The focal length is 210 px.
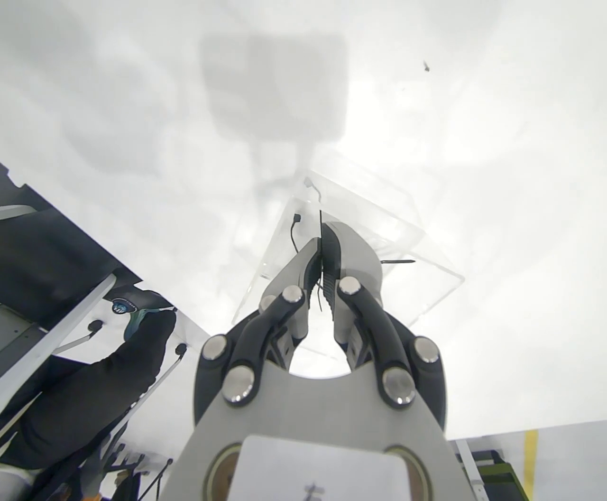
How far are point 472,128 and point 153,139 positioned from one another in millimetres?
170

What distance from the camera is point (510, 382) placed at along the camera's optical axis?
0.737 ft

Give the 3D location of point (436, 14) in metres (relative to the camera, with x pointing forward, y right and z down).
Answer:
(0.088, 0.048, -0.091)

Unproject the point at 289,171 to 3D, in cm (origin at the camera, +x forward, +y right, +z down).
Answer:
(12.3, -1.9, -3.7)

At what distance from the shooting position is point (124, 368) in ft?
2.14

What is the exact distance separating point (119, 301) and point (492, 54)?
2.895 feet

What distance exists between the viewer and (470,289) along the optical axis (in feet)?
0.54

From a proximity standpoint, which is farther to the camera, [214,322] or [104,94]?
[214,322]

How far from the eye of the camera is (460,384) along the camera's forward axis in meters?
0.23

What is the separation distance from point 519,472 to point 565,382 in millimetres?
3275

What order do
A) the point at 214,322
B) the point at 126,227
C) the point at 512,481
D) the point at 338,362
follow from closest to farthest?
the point at 126,227
the point at 214,322
the point at 338,362
the point at 512,481

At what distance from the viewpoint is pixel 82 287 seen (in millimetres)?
447

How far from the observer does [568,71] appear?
95mm

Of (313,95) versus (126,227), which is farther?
(126,227)

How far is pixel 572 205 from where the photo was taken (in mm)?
126

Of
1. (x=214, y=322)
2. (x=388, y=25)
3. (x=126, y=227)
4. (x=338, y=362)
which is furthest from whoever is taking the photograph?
(x=338, y=362)

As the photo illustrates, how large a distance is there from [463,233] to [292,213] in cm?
11.3

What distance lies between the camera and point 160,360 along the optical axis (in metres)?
0.77

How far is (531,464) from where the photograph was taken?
6.319 ft

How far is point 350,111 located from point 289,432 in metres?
0.12

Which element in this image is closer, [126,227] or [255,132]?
[255,132]

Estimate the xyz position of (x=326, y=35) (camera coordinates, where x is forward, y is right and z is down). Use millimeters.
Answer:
(93, 2, -87)

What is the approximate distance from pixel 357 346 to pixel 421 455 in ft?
0.11
